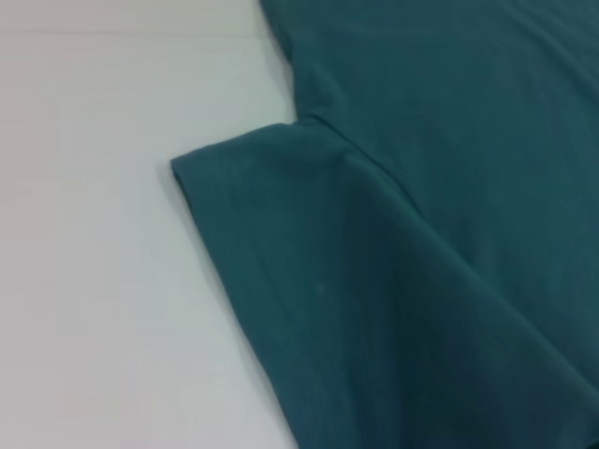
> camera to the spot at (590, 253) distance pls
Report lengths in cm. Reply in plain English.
Measured from the camera, the spot at (590, 253) is 27.6 centimetres away.
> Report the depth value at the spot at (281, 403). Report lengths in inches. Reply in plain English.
The distance from the camera to the spot at (281, 403) is 8.0 inches.
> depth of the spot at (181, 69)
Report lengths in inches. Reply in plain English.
The spot at (181, 69) appears at a camera distance of 12.2 inches.
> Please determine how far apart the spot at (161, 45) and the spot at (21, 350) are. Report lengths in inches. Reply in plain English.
The 3D distance between the spot at (161, 45) and the spot at (21, 350) comes to 7.4 inches.
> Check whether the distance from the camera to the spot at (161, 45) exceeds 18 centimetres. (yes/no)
yes
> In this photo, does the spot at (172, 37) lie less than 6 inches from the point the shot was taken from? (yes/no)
no
